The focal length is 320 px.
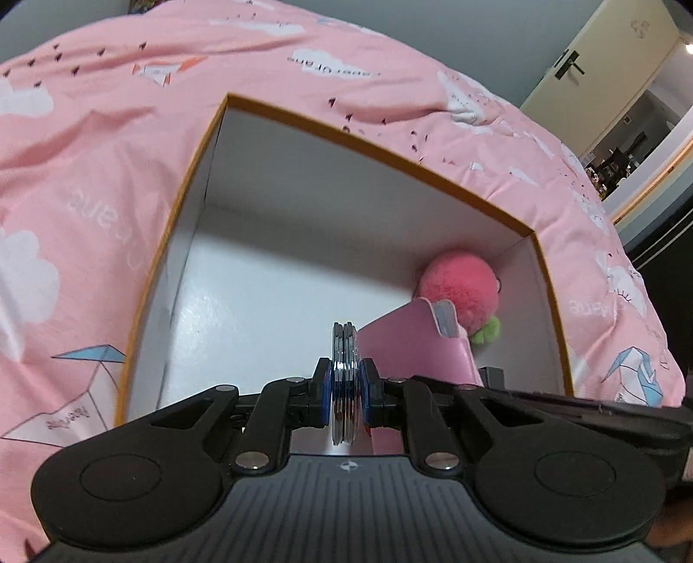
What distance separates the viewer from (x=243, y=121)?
18.5 cm

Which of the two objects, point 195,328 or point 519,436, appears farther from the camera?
point 195,328

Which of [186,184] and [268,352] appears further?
[268,352]

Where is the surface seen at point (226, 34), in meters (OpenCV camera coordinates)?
(-0.222, -0.466, 0.422)

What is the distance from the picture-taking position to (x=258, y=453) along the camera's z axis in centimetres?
6.1

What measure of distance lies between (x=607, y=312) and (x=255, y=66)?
605 millimetres

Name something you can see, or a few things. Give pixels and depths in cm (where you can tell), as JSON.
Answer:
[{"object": "pink card wallet", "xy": [415, 351], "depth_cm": 18.0}, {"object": "pink cloud-print duvet", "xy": [86, 143]}, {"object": "round silver-edged compact mirror", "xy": [344, 380]}, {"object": "door", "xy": [598, 64]}, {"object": "green leaf", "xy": [490, 331], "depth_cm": 30.7}]

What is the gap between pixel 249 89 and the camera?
1.153ft

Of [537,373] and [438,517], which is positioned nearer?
[438,517]

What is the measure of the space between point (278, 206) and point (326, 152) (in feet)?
0.237

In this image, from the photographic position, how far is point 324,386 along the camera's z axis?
120 millimetres

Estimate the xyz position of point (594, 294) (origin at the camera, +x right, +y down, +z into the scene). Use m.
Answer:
(0.293, 0.006, 0.301)

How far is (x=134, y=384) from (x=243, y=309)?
13.7cm

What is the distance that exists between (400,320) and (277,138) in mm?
146

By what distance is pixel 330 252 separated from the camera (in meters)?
0.300

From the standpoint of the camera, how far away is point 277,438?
0.223 feet

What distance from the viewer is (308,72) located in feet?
1.499

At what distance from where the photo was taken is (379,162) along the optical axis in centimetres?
22.1
